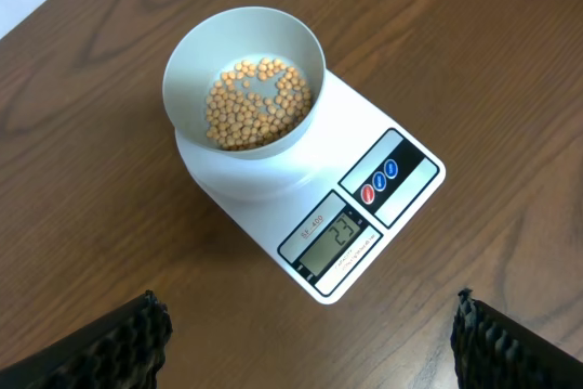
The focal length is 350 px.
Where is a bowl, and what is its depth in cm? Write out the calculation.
Location: (249, 33)
Edges: (169, 60), (317, 100)
Span in pixels = √((317 − 169)² + (100 − 60)²) = 153 px
Physical span ≈ 11.5 cm
Distance from the camera = focal length × physical span ÷ span in pixels = 350 × 11.5 ÷ 153 = 26.3 cm
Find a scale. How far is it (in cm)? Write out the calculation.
Location: (323, 199)
Edges: (244, 230), (363, 97)
Span in pixels = √((363 − 244)² + (230 − 97)²) = 178 px
Physical span ≈ 15.2 cm
Distance from the camera = focal length × physical span ÷ span in pixels = 350 × 15.2 ÷ 178 = 29.9 cm
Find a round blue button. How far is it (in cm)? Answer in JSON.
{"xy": [379, 178], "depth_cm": 29.0}
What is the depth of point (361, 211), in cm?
28.5
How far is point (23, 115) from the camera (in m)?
0.361
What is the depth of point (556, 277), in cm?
27.4
